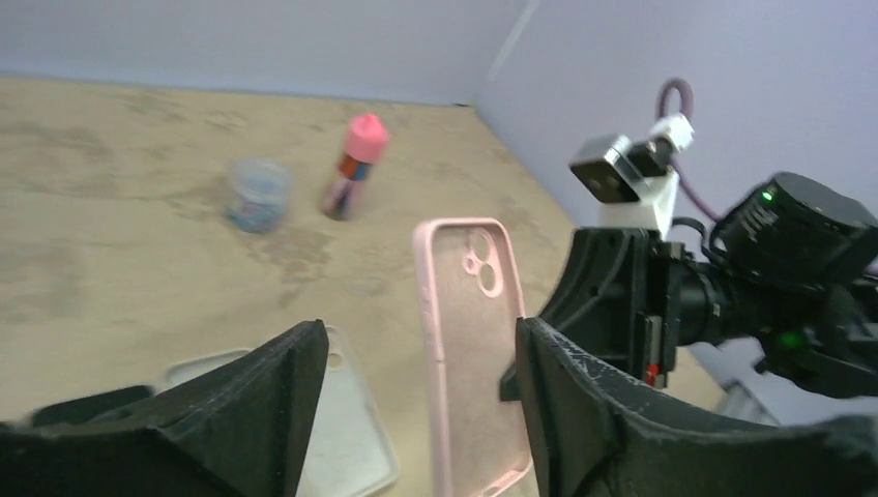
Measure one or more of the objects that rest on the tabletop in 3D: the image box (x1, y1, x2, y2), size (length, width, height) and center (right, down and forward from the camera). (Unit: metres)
clear plastic cup: [226, 158, 292, 233]; [0.056, 0.053, 0.055]; [-0.188, -0.050, 0.461] m

